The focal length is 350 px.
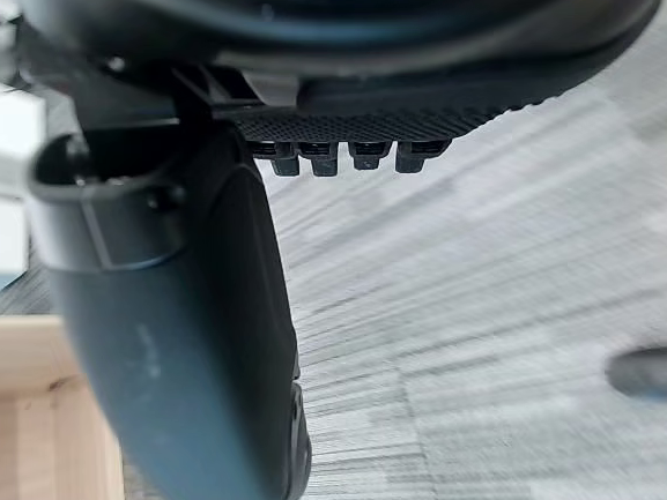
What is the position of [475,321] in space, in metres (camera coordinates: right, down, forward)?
(0.241, 0.122, 0.581)

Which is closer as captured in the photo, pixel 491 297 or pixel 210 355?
pixel 210 355

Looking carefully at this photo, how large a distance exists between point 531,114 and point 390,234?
1.037 feet

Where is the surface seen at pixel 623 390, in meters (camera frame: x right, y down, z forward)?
(0.394, 0.192, 0.453)

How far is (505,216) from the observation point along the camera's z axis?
56.6cm

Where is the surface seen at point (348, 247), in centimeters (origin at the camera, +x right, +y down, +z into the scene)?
(3.2, -0.5, 75.1)

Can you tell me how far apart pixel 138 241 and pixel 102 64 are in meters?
0.025

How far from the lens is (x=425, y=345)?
24.77 inches

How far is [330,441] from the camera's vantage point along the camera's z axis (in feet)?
2.418

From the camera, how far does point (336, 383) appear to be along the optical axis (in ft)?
2.425

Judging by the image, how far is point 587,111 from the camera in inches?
20.05

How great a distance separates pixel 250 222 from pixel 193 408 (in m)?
0.027

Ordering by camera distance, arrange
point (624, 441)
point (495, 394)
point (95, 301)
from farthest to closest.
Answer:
point (495, 394) > point (624, 441) > point (95, 301)

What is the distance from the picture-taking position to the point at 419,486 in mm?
614

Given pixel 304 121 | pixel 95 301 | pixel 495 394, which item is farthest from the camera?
pixel 495 394

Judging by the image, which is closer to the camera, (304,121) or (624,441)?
(304,121)

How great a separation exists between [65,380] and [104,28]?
4.507 feet

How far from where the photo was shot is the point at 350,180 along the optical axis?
0.762 m

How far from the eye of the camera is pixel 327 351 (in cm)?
76.1

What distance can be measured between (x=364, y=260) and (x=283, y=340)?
0.664m

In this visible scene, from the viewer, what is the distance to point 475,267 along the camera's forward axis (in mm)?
588

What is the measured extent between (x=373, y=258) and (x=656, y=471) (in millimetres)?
519

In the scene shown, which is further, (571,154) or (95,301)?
(571,154)
